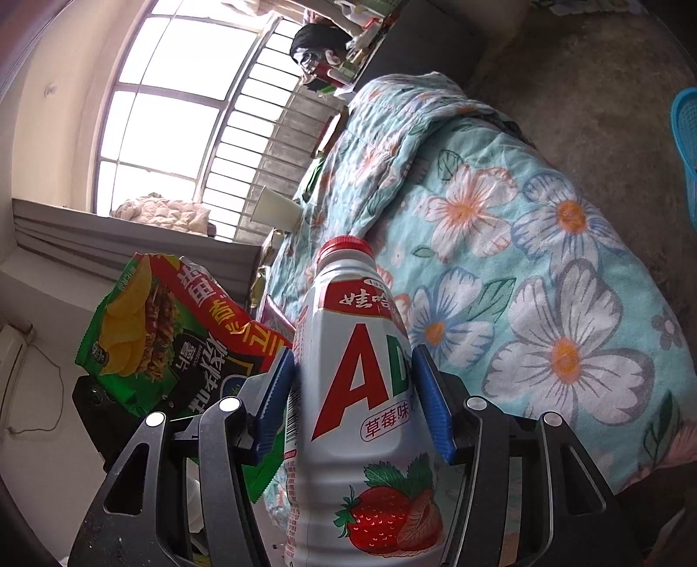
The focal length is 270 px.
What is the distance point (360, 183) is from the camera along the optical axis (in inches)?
9.79

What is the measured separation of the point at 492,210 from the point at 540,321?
0.220 feet

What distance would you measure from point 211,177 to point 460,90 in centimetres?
227.2

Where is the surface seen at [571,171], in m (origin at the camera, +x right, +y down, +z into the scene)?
(0.523, -0.279, 0.451)

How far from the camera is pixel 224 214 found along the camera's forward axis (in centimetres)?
227.7

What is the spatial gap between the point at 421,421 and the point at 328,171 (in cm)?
35.3

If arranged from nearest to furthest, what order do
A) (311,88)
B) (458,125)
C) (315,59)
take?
(458,125) < (315,59) < (311,88)

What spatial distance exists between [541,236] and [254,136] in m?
2.377

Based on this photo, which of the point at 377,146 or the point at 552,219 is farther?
the point at 377,146

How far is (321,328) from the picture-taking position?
0.342 feet

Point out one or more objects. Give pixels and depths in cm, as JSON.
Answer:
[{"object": "white bottle", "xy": [357, 393], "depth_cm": 8.8}]

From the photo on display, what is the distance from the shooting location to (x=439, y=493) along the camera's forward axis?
0.103 meters

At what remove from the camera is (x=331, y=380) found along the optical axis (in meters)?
0.091

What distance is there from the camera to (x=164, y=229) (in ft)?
3.796

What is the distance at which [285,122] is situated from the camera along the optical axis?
74.47 inches

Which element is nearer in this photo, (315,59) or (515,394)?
(515,394)

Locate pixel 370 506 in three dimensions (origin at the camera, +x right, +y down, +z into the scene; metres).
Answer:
(0.004, 0.069, 0.063)

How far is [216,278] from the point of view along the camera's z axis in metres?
1.488
